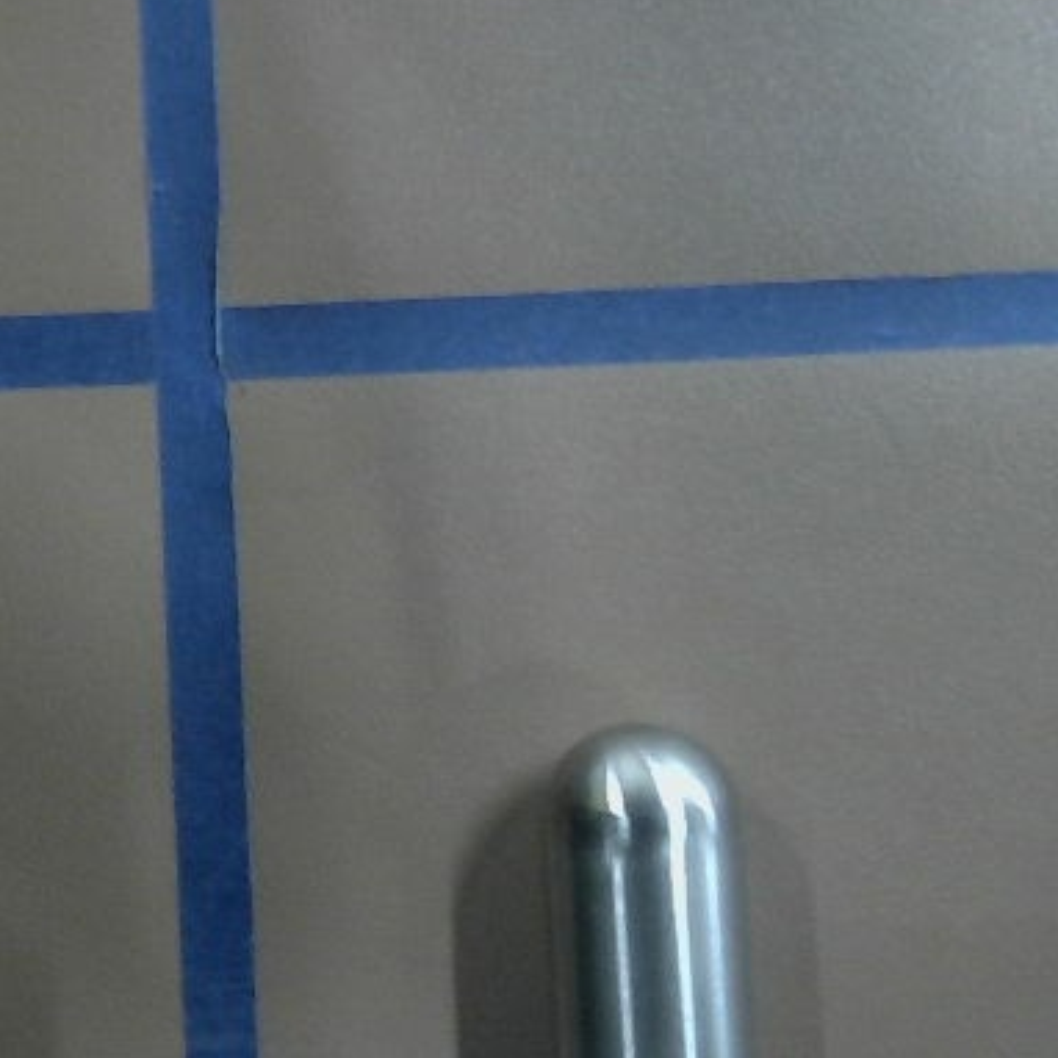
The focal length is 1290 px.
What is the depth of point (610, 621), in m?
0.17
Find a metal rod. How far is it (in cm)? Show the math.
Pixel: (646, 890)
Edges: (564, 969), (740, 957)
Apparent size = sqrt((740 - 564)**2 + (969 - 957)**2) = 176 px
True size ~ 2.3 cm
Distance = focal length * true size / apparent size = 1290 * 2.3 / 176 = 16.9 cm
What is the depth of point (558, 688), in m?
0.17
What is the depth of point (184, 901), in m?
0.17
